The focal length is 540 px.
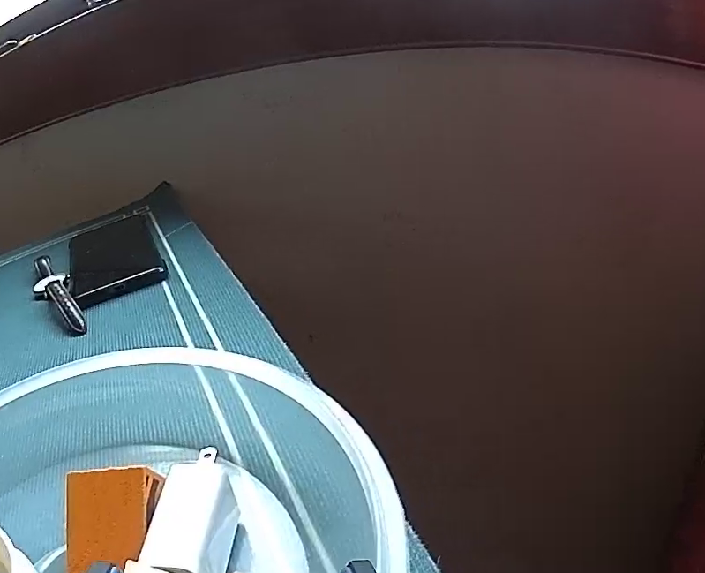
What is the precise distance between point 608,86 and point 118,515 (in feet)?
1.544

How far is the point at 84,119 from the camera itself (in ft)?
1.814

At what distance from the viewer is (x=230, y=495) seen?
0.539 ft

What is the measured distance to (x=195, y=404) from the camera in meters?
0.237

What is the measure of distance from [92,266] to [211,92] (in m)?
0.220

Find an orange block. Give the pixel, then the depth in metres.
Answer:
(105, 527), 0.148 metres

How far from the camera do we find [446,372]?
22.79 inches

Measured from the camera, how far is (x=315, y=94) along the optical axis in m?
0.489

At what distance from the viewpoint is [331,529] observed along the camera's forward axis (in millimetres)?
173

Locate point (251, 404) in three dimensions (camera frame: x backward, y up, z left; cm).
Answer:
(-22.5, -5.0, 4.3)

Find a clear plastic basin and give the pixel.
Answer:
[374,465]

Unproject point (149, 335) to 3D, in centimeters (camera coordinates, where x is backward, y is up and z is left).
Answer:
(-31.2, -2.7, 12.2)

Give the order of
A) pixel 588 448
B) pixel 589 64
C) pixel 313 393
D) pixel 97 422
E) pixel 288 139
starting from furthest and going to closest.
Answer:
pixel 588 448
pixel 288 139
pixel 589 64
pixel 97 422
pixel 313 393

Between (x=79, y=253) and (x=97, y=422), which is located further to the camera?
(x=79, y=253)

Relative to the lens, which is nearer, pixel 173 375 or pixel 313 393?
pixel 313 393

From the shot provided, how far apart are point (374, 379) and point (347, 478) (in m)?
0.442

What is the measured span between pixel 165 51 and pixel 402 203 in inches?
10.95

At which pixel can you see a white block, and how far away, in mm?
(193, 527), 143 mm

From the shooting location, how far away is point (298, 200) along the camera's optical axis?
0.541 meters

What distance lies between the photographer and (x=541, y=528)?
2.072 ft
